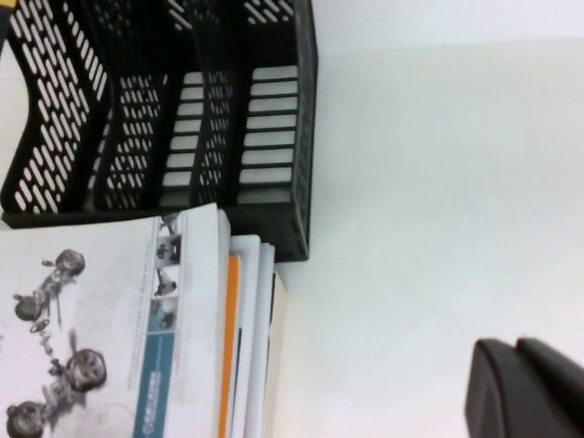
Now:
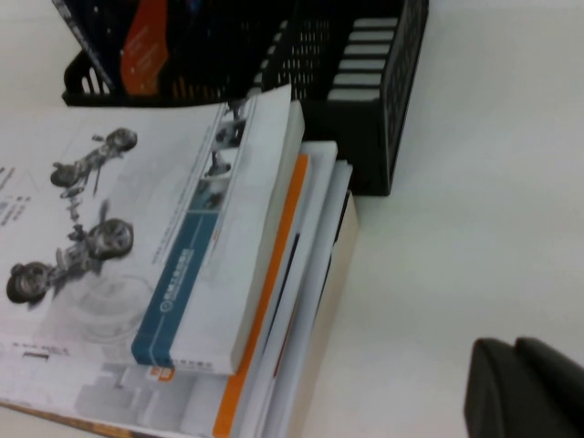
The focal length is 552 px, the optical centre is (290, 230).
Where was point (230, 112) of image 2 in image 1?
[165, 227]
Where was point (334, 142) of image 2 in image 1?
[257, 236]
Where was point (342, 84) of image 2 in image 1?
[252, 146]
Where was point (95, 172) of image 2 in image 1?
[54, 300]
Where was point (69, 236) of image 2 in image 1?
[50, 372]
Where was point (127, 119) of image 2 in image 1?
[69, 238]
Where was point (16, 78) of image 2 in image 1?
out of view
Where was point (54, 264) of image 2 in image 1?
[43, 401]
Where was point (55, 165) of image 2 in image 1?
[15, 297]
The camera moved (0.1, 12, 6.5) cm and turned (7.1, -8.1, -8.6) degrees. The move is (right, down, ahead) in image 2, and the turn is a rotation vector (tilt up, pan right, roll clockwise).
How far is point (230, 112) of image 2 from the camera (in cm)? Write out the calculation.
Match in image 1: (165, 227)
Lens distortion: small
Without the rotation = (165, 227) rotated by (-7.1, 8.1, 8.6) degrees = (241, 282)
Parallax in y = 282 - 112 = 170 px
Pixels from centre = 282 - 230 = 52 px
Depth = (focal length * move down - pixels from centre * move ahead) / parallax = (552 * 12 - 52 * 6.5) / 170 = (6624 - 338) / 170 = 6286 / 170 = 37.0 cm
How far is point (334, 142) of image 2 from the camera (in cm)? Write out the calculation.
Match in image 1: (257, 236)
Lens distortion: small
Without the rotation = (257, 236) rotated by (-7.1, 8.1, 8.6) degrees = (329, 306)
Parallax in y = 306 - 142 = 164 px
Pixels from centre = 306 - 230 = 76 px
Depth = (focal length * move down - pixels from centre * move ahead) / parallax = (552 * 12 - 76 * 6.5) / 164 = (6624 - 494) / 164 = 6130 / 164 = 37.4 cm
